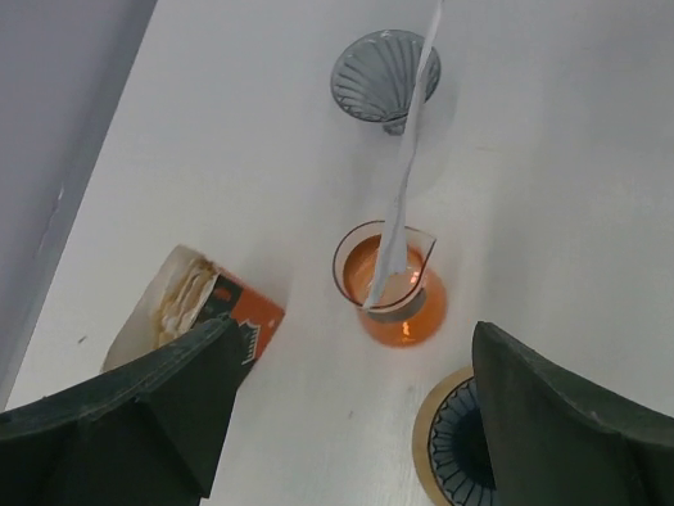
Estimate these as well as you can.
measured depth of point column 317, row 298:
0.526 metres
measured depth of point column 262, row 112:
0.629 metres
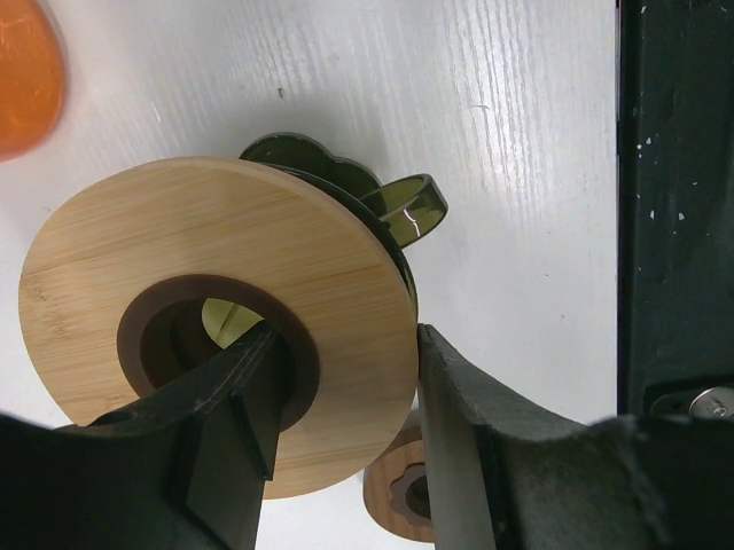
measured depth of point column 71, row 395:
0.142 metres
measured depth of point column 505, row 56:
0.191 metres
